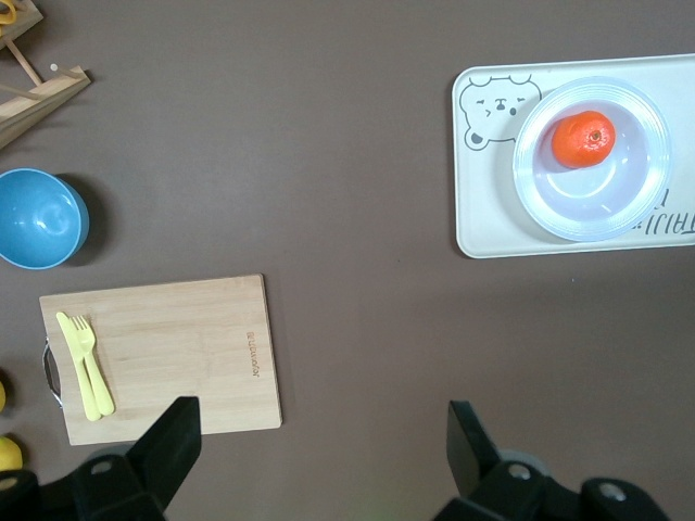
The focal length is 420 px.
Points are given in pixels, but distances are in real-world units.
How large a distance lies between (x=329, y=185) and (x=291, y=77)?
0.515 feet

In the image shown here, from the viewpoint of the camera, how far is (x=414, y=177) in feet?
1.986

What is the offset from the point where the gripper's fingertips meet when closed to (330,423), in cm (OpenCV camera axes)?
(-2.1, 18.6, 49.3)

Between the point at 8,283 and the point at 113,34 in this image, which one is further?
the point at 8,283

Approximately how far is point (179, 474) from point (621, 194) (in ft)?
2.198

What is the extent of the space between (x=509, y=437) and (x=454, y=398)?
0.112m

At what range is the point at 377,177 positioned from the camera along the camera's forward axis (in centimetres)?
60.5

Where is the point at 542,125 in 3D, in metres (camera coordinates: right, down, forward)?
(0.271, -0.198, 0.591)

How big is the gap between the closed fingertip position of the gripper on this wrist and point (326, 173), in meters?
0.481

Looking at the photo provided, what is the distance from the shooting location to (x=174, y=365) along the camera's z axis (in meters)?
0.628

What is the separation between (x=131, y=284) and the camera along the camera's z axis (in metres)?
0.624

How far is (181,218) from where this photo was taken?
611mm

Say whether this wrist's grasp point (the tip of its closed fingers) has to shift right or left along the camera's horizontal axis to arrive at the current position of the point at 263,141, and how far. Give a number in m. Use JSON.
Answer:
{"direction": "left", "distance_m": 0.114}

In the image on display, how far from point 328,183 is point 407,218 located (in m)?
0.125

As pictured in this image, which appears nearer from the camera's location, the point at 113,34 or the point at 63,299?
the point at 113,34

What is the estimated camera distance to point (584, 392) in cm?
65.0

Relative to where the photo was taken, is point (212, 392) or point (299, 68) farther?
point (212, 392)

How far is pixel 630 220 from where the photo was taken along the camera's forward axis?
1.977ft

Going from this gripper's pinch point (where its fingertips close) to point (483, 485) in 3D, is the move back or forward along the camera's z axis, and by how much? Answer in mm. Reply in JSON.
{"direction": "back", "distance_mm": 64}

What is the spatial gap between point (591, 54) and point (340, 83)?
1.157ft

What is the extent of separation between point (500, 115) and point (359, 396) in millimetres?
463

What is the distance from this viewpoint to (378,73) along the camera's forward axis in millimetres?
585

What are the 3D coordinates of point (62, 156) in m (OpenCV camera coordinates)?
(-0.414, -0.156, 0.599)

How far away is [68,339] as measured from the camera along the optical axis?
0.615 metres

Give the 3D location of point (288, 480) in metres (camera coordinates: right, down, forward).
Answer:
(-0.100, 0.344, 0.670)
